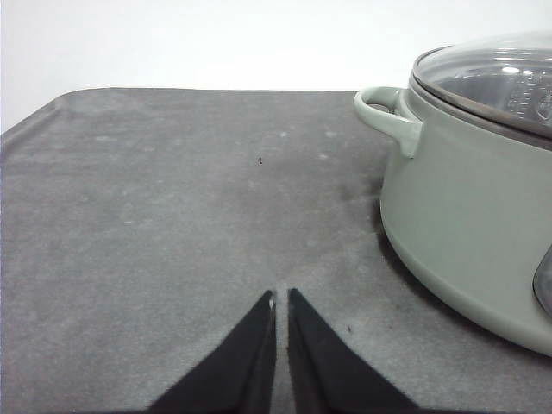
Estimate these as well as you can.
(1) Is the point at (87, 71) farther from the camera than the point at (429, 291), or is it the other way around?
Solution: the point at (87, 71)
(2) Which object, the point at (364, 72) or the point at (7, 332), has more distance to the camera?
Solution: the point at (364, 72)
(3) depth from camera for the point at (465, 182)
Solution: 21.7 centimetres
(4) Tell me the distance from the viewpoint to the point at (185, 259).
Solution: 31.9 centimetres
